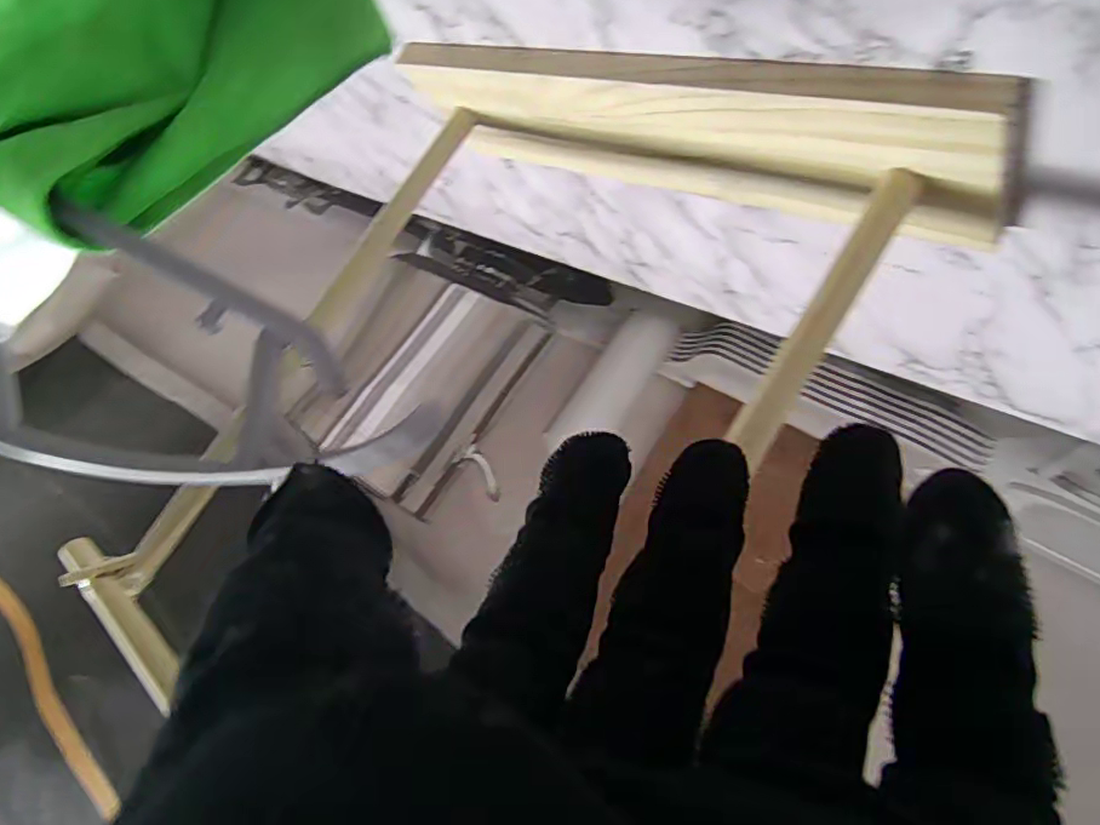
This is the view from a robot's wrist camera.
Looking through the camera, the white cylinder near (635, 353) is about 23.4 in away.
